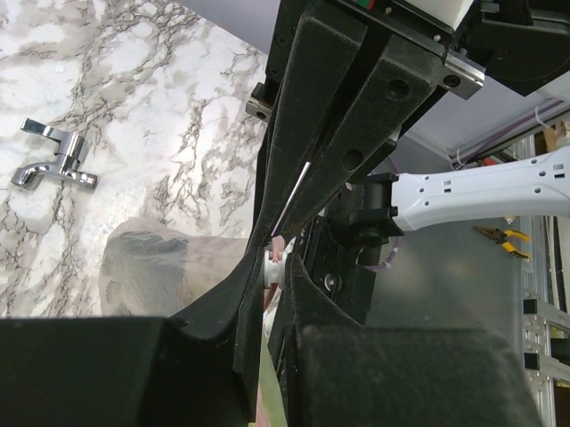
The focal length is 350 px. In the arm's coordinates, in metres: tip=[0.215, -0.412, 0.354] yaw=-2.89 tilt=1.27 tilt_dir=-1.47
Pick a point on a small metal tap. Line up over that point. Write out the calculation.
Small metal tap: at (72, 149)
Spot straight below the gripper: (170, 319)
Offset right in the picture ≈ -0.139 m
Offset up in the picture ≈ 0.190 m
Picture right, in the arm's axes = (cos(yaw), sin(yaw)) = (cos(-2.89), sin(-2.89)) = (-0.969, -0.249)
Picture up, in the arm's axes = (-sin(yaw), cos(yaw)) = (0.249, -0.969)
Move = offset right * picture right + offset up * picture up = -0.139 * (-0.969, -0.249) + 0.190 * (0.249, -0.969) = (0.182, -0.149) m
New position = tip + move = (0.215, -0.412) + (0.182, -0.149) = (0.397, -0.561) m
Length of the move = sqrt(0.182^2 + (-0.149)^2) = 0.235 m
Lined up already (within 0.02 m)? 0.235 >= 0.02, so no
